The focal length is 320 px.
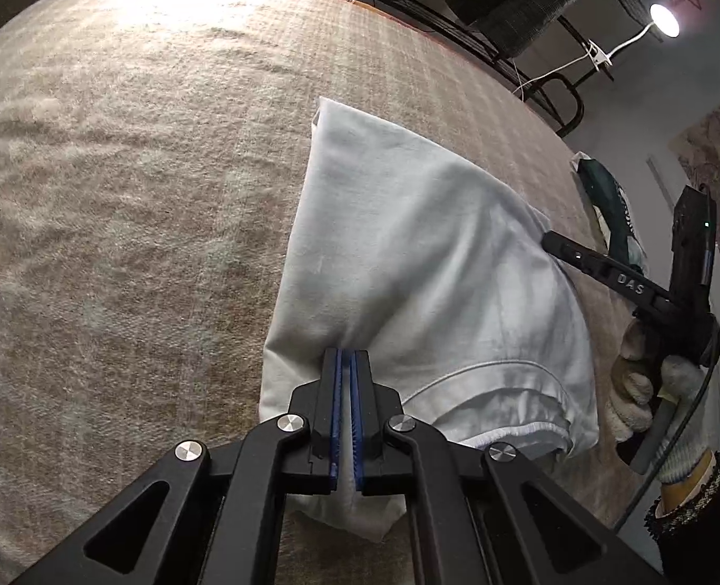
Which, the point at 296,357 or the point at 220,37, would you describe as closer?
the point at 296,357

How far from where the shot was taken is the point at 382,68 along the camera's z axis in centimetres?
24.4

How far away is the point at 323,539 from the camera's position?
10.5 cm

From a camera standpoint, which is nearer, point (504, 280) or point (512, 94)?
point (504, 280)

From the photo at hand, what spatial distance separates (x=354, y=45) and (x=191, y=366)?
297 mm

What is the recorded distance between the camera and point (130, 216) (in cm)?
11.1

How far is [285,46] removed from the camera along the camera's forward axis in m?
0.197

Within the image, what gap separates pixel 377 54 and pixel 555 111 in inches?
46.79

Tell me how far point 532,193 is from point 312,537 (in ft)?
1.118

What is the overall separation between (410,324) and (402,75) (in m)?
0.245

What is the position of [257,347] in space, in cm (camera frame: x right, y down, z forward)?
(-4.0, 2.2, 12.2)

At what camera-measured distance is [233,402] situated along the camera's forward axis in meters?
0.110

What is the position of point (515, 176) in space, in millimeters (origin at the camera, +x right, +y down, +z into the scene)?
(158, -114, 285)

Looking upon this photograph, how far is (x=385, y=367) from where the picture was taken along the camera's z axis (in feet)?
0.444

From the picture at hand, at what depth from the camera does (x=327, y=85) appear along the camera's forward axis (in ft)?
0.651

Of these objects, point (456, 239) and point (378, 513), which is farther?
point (456, 239)

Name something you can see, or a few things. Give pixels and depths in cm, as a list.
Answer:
- beige plaid blanket (104, 182): 10.8 cm
- dark green garment (609, 203): 37.9 cm
- white garment (420, 282): 15.4 cm

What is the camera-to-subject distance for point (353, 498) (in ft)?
0.347
